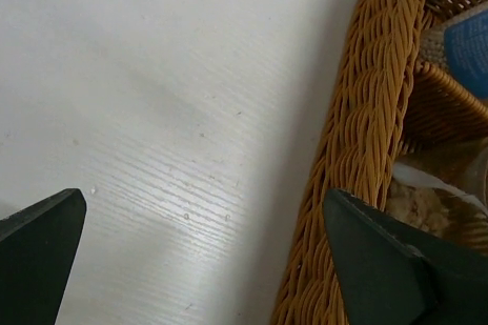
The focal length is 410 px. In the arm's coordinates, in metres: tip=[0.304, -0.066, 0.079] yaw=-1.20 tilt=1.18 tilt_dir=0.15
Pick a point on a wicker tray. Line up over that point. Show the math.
Wicker tray: at (397, 104)
Where the gripper would land: (145, 214)
Gap right in the image ≈ 0.111 m
Gap up in the image ≈ 0.054 m
Image right, in the arm's axes = (cos(yaw), sin(yaw)) = (cos(-1.20), sin(-1.20)) = (0.362, -0.932)
Image up, in the arm's axes = (-sin(yaw), cos(yaw)) = (0.932, 0.362)
Move = gap right × image right + gap up × image up = 0.111 × (0.362, -0.932) + 0.054 × (0.932, 0.362) = (0.091, -0.084) m
Target = tip + move = (0.304, -0.066) + (0.091, -0.084) = (0.395, -0.150) m
Distance to move = √(0.091² + (-0.084)²) = 0.124 m
Already lined up (within 0.02 m)? 0.124 ≥ 0.02, so no
